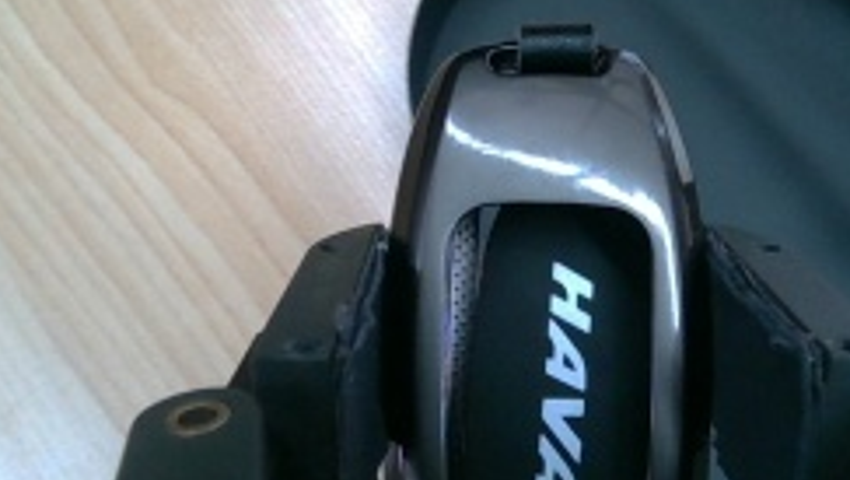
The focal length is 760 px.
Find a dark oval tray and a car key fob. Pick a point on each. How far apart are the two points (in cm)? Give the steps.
Dark oval tray: pixel (830, 50), depth: about 23.7 cm
Car key fob: pixel (547, 387), depth: about 8.7 cm
Offset in the image plane: about 12.8 cm
Depth offset = 23.7 - 8.7 = 15.0 cm
Straight-line distance = sqrt(offset in the image plane^2 + depth offset^2) = sqrt(12.8^2 + 15.0^2) = 19.7 cm
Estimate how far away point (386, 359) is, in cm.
9.0
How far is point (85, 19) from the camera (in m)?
0.25
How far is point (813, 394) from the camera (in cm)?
7.0
